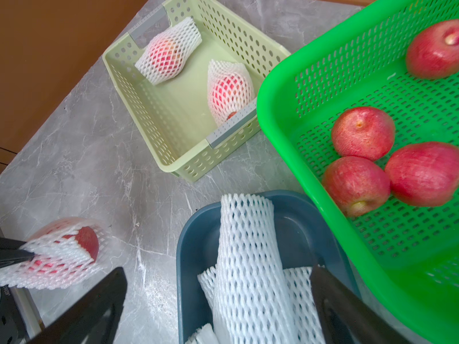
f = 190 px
Direction to move the gripper sideways, toward the green basket at (424, 254): right.
The green basket at (424, 254) is the target; the vertical direction the red apple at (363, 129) needs to travel in the image is down.
The horizontal direction the green basket at (424, 254) must move in the image to reach the dark blue tray at (308, 244) is left.
To line up with the gripper, the red apple should be shifted sideways, as seen in the image, to the left.
